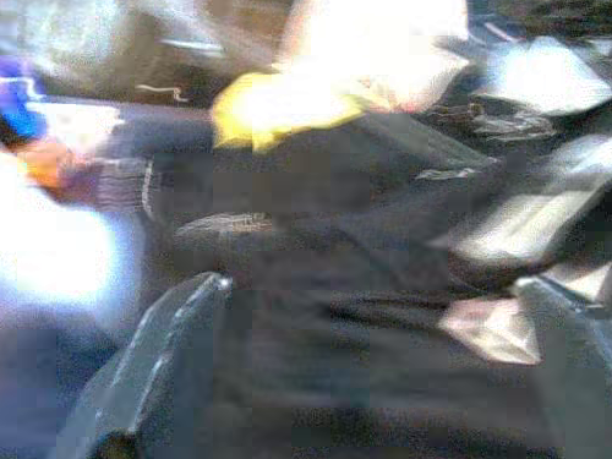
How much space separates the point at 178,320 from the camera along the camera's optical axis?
8.5 centimetres

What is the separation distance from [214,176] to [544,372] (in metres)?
0.247

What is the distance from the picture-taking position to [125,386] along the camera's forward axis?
7.2 cm

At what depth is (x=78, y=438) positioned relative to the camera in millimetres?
66

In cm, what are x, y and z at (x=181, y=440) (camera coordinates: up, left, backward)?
(-3.3, 1.9, -7.8)

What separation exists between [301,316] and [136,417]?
0.544ft

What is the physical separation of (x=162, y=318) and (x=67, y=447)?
2.5 cm

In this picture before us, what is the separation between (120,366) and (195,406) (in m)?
0.016

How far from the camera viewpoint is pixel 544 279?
10.5 cm

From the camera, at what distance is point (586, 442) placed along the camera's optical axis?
0.255 ft

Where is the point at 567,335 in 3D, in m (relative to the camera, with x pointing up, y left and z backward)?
(-0.019, -0.047, -0.086)

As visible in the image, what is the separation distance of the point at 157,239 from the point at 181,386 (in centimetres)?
23.6

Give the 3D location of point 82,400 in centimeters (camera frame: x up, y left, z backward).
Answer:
(-2.5, 3.2, -7.2)

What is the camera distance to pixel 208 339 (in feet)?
0.315

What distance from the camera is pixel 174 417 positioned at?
0.248 ft

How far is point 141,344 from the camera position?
79 millimetres

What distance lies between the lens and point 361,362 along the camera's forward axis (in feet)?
0.702
